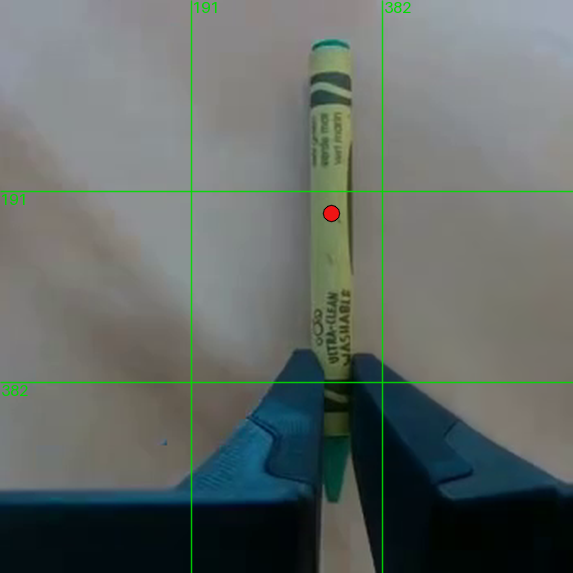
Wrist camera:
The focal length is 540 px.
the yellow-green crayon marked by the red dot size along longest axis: 9 cm
